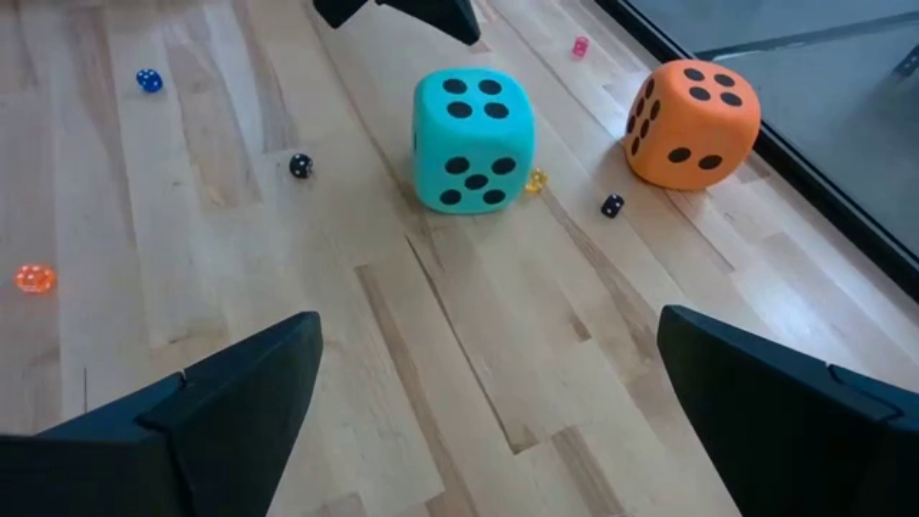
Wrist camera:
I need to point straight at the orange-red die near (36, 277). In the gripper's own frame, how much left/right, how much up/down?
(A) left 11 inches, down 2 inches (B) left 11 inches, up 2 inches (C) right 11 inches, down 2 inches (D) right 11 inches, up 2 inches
A
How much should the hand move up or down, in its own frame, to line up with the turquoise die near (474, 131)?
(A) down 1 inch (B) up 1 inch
B
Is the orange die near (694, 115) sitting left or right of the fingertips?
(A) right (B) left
A
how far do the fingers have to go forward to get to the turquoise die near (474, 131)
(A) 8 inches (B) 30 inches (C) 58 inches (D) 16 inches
A
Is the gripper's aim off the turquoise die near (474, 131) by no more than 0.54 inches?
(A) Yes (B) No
B
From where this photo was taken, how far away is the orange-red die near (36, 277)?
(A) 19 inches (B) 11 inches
B
